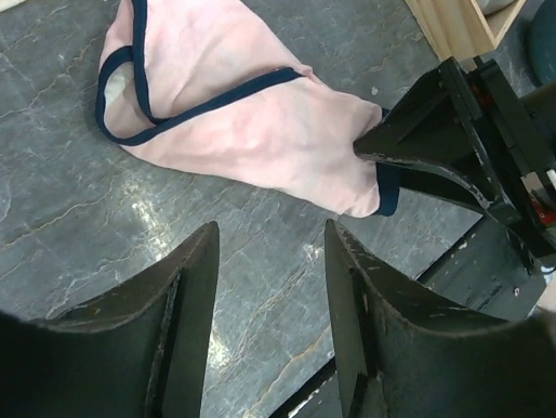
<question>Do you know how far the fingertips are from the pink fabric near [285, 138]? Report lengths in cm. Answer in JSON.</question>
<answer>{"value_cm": 11.3}</answer>
